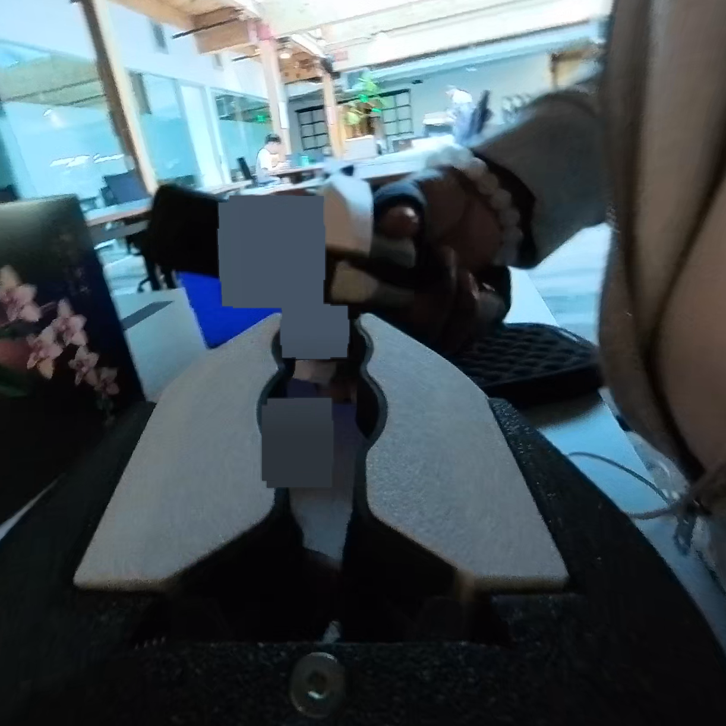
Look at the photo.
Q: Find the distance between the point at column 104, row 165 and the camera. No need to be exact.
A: It's roughly 4.47 m from the lens.
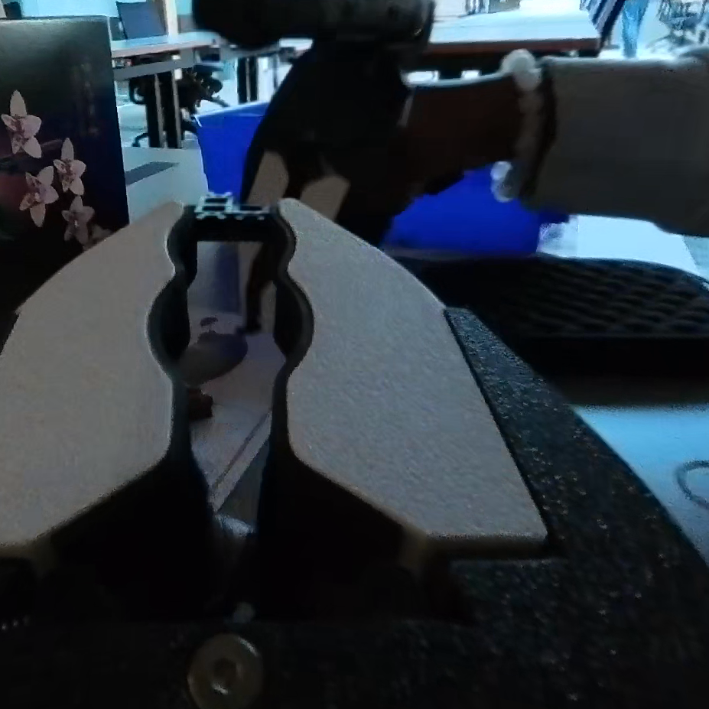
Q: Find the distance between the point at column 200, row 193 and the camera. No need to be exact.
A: It's roughly 0.67 m from the lens.
